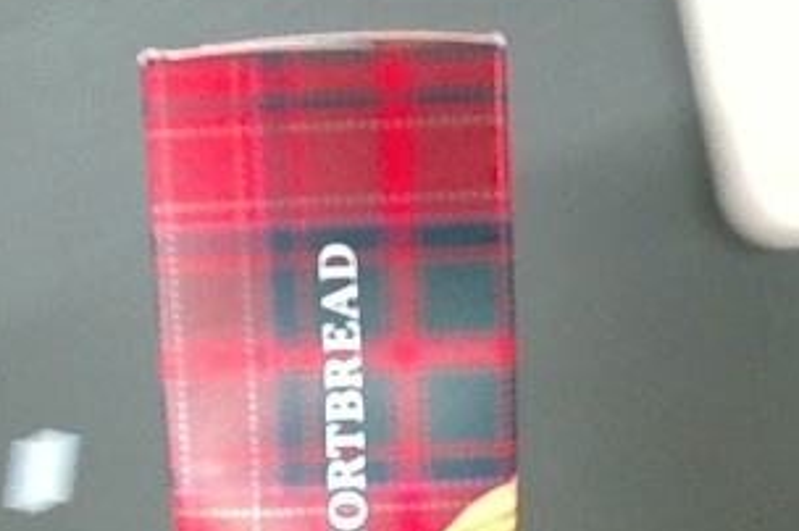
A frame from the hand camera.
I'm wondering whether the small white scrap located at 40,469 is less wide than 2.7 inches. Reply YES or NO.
YES
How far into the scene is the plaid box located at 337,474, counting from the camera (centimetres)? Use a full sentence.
Seen from the camera, the plaid box located at 337,474 lies at a depth of 11.4 centimetres.
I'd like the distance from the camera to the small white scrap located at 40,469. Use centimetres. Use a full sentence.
Along the camera's viewing axis, the small white scrap located at 40,469 is 49.6 centimetres out.
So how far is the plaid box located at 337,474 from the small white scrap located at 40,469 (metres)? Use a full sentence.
The plaid box located at 337,474 and the small white scrap located at 40,469 sit about 0.426 metres from each other.
